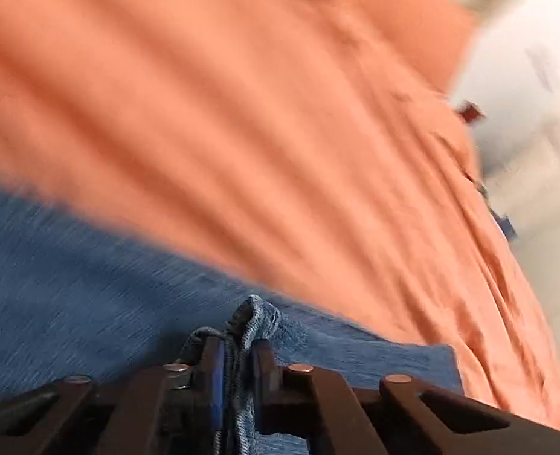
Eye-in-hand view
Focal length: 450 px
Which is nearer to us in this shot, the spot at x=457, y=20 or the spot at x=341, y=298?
The spot at x=341, y=298.
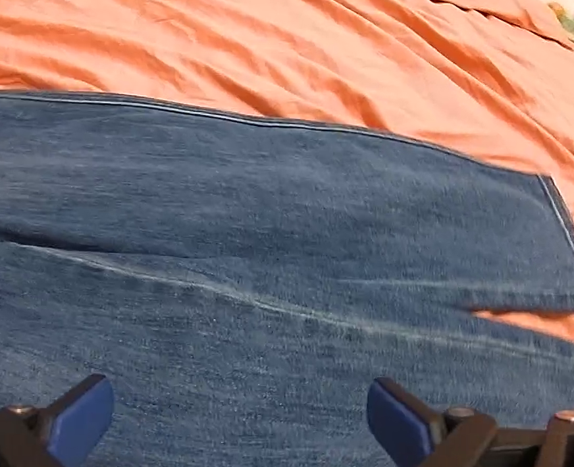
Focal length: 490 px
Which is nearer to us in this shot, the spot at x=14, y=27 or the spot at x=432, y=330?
The spot at x=432, y=330.
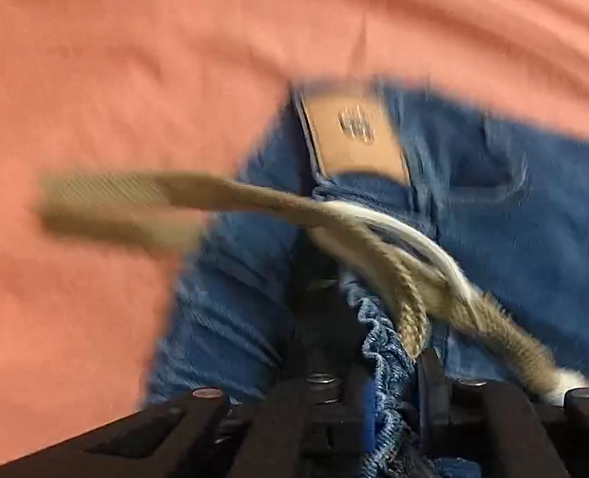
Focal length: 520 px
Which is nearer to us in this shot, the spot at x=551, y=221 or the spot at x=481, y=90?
The spot at x=551, y=221.
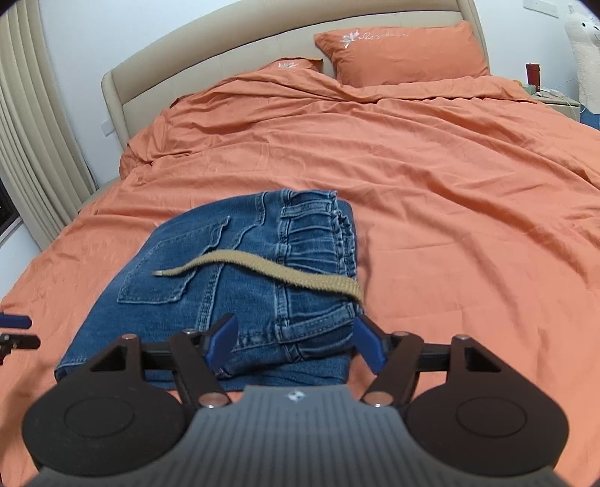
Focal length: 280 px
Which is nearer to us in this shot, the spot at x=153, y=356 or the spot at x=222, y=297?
The spot at x=153, y=356.
